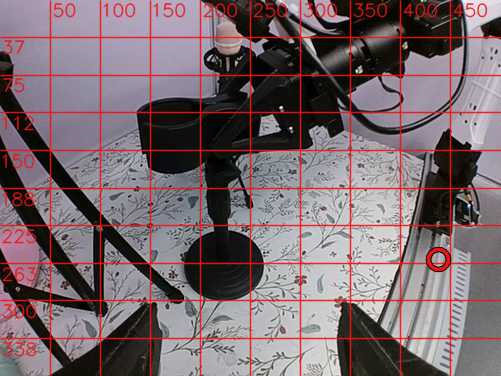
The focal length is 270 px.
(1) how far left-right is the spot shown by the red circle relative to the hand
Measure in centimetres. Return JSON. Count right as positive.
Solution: {"right_cm": 31.2}
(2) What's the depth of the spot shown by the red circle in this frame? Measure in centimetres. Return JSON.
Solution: {"result_cm": 35.0}
